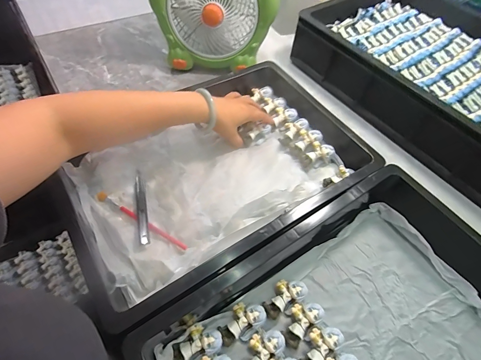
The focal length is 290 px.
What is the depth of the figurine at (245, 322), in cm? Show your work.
Edge pixels: (262, 306), (222, 345)
Actual span across the view ≈ 7.2 cm
Span in the image = √((262 - 222)² + (345 - 306)²) = 56 px
Distance from the camera = focal length × actual span / span in the image = 290 × 7.2 / 56 = 37.3 cm
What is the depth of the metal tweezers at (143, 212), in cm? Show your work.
Edge pixels: (138, 170), (144, 245)
Actual span across the view ≈ 11.4 cm
Span in the image = √((144 - 138)² + (245 - 170)²) = 75 px
Distance from the camera = focal length × actual span / span in the image = 290 × 11.4 / 75 = 44.1 cm
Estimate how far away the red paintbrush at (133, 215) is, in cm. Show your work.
Edge pixels: (97, 193), (185, 250)
Actual span across the view ≈ 15.6 cm
Span in the image = √((185 - 97)² + (250 - 193)²) = 105 px
Distance from the camera = focal length × actual span / span in the image = 290 × 15.6 / 105 = 43.1 cm
